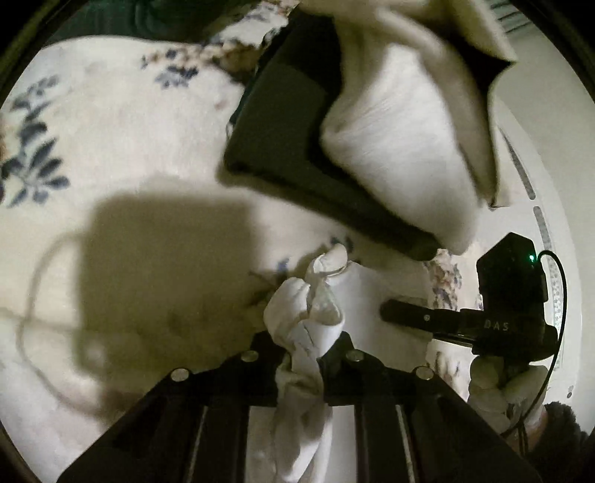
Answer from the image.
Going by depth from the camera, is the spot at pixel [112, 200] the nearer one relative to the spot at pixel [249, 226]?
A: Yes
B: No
A
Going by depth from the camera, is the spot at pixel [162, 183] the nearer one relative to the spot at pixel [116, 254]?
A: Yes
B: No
B
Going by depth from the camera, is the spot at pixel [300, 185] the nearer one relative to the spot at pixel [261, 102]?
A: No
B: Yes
A
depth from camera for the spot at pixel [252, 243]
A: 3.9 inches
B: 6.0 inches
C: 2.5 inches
B
